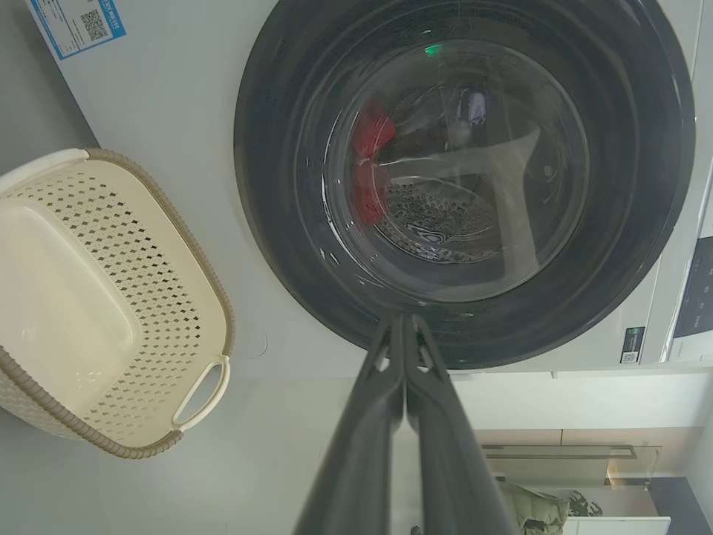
The distance between the lens and the point at (381, 304) is 46.8 centimetres.
Depth-wise, the point at (177, 176) exceeds the point at (627, 26) by 18.5 centimetres.
From the point at (140, 391) to the point at (177, 176) it is 24.5 centimetres.
The z-distance from the camera to the point at (156, 48) is 36.9 centimetres.
